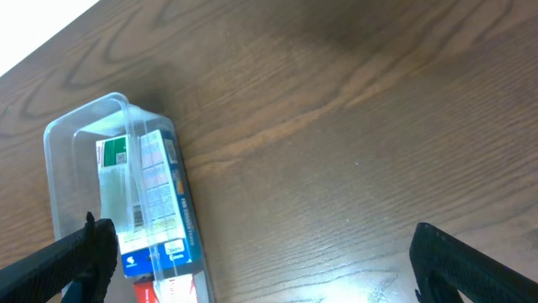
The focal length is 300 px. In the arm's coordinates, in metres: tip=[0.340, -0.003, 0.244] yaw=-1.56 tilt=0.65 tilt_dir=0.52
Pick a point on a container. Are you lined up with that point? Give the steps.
Container: at (107, 119)
Spot straight below the gripper: (343, 195)
Error right in the image ~ -0.283 m
Error up in the image ~ 0.091 m
Image right, in the arm's axes = (cos(yaw), sin(yaw)) = (cos(-1.56), sin(-1.56)) = (0.011, -1.000)
Image up, in the arm's axes = (-sin(yaw), cos(yaw)) = (1.000, 0.011)
Move = error right * image right + error up * image up = -0.283 * (0.011, -1.000) + 0.091 * (1.000, 0.011) = (0.088, 0.284) m
Goal = tip + move = (0.340, -0.003) + (0.088, 0.284) = (0.428, 0.281) m
Distance to move = sqrt(0.088**2 + 0.284**2) = 0.297 m
Lined up (within 0.02 m)? 0.297 >= 0.02, so no
